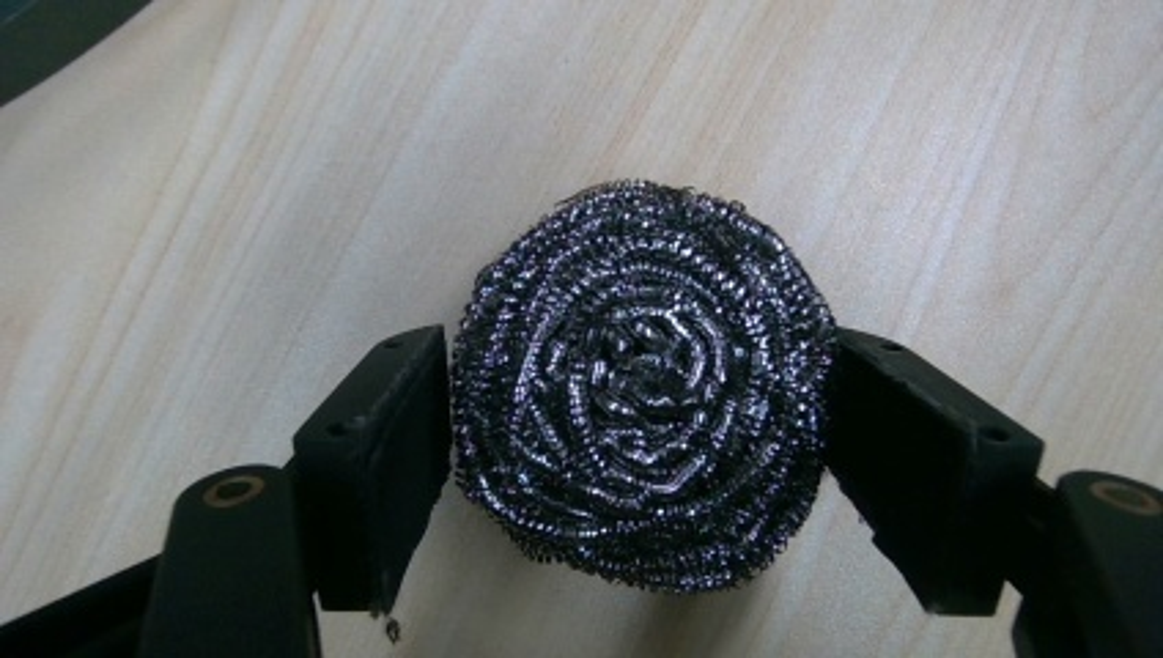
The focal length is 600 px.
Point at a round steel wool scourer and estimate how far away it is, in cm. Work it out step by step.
Pixel: (643, 349)
Opposite edges: (621, 578), (659, 188)
Size in pixels = √((659 − 621)² + (578 − 188)²) = 392 px
Actual size ≈ 5.5 cm
Depth = focal length × actual size / size in pixels = 600 × 5.5 / 392 = 8.4 cm
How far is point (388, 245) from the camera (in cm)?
11.8
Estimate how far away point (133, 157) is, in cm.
11.9
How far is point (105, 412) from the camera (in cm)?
11.7
